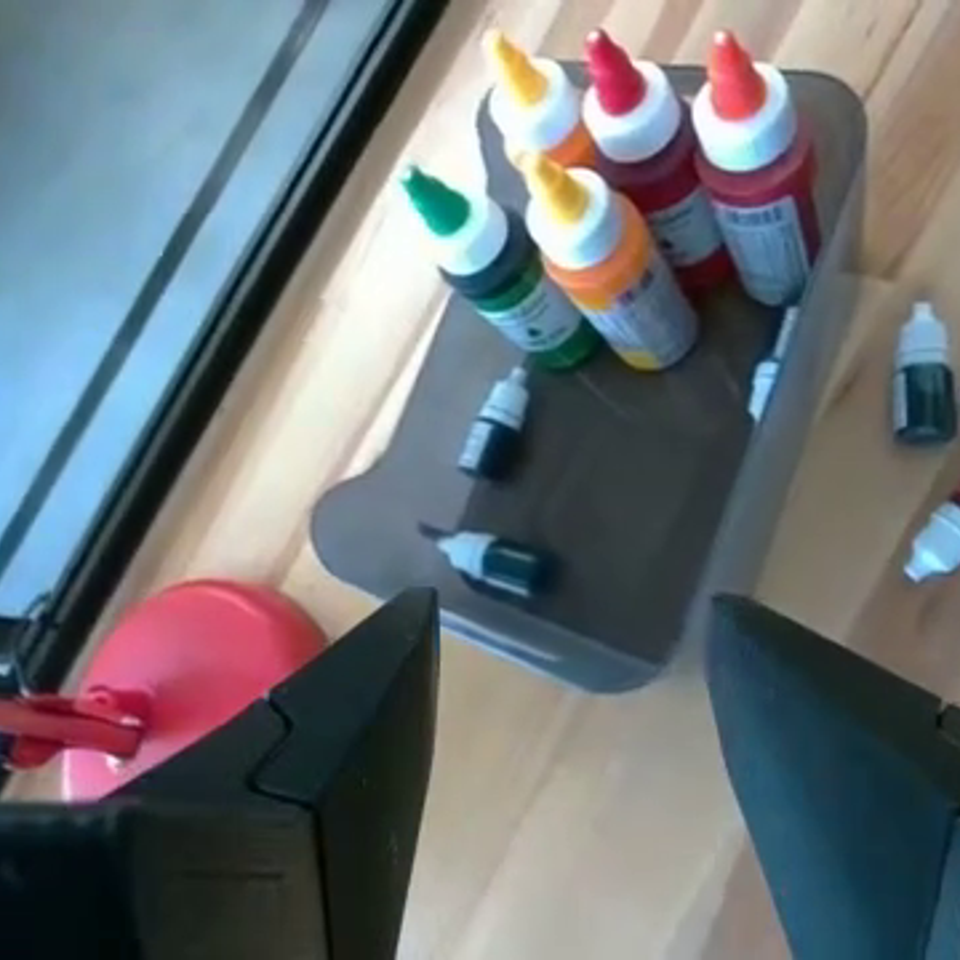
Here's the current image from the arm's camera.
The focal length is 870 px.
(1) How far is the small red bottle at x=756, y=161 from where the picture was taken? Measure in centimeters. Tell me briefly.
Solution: Looking through the camera, the small red bottle at x=756, y=161 is about 24.8 cm away.
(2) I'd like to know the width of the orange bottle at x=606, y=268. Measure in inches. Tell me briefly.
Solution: The estimated width of the orange bottle at x=606, y=268 is 1.3 in.
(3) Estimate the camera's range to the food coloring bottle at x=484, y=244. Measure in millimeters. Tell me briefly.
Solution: From the lens, the food coloring bottle at x=484, y=244 is about 280 mm away.
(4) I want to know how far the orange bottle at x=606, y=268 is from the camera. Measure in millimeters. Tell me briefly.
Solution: Along the camera's viewing axis, the orange bottle at x=606, y=268 is 269 mm out.
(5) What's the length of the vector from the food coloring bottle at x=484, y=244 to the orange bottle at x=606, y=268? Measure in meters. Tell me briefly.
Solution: From the food coloring bottle at x=484, y=244 to the orange bottle at x=606, y=268 it is 0.041 m.
